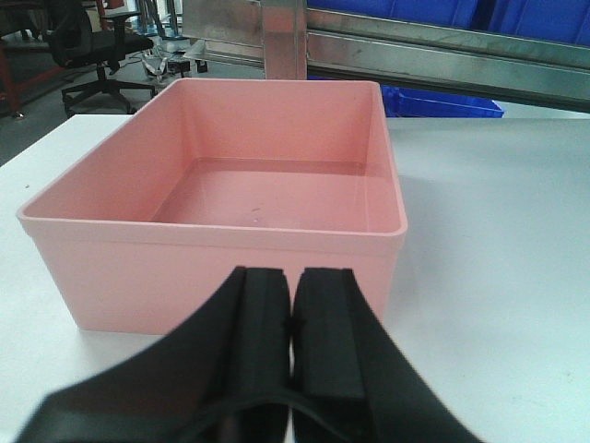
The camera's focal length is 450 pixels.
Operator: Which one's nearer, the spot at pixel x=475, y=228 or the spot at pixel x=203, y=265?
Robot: the spot at pixel x=203, y=265
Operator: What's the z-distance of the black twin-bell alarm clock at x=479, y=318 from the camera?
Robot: I don't see a black twin-bell alarm clock.
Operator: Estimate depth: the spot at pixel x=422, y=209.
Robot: 45.9 cm
